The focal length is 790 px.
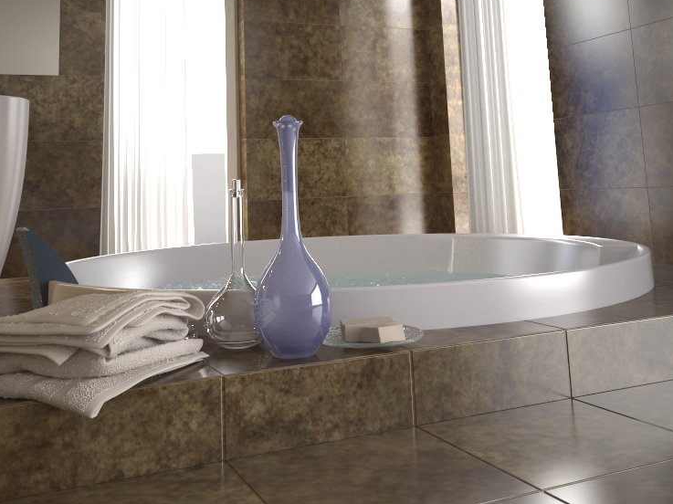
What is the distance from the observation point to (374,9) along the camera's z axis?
4.91 meters

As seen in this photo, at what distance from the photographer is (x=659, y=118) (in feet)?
11.1

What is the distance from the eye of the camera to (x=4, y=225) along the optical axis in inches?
150

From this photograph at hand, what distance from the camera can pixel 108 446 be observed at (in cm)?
124

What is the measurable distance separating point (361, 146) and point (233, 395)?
372cm

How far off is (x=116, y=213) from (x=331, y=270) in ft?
5.19

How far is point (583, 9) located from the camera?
3718 millimetres

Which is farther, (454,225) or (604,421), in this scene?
(454,225)

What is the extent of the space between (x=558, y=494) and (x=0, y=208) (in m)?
3.26

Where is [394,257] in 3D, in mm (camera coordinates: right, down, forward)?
(234, 15, 3260)

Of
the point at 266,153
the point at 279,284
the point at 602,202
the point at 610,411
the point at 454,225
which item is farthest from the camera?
the point at 454,225

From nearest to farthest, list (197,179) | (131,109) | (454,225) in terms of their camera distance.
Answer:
(131,109) → (454,225) → (197,179)

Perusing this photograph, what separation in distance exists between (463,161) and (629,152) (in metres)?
1.51

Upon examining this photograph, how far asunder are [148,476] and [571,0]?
330 cm

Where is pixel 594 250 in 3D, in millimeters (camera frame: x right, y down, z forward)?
(774, -8, 2437)

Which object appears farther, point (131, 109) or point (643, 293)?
point (131, 109)

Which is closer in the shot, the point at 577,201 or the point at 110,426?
the point at 110,426

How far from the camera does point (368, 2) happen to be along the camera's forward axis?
489 cm

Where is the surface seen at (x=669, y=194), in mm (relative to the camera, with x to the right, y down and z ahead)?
(1421, -245, 3413)

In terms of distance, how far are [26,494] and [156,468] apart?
0.18 meters

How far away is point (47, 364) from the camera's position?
3.98 feet

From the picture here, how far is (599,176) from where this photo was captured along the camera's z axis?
3783 mm

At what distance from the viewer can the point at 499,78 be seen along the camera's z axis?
4334 mm
